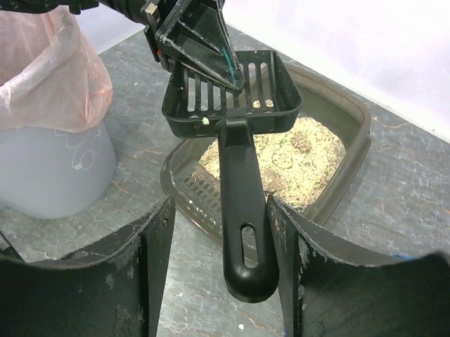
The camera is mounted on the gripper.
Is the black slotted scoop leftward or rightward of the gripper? right
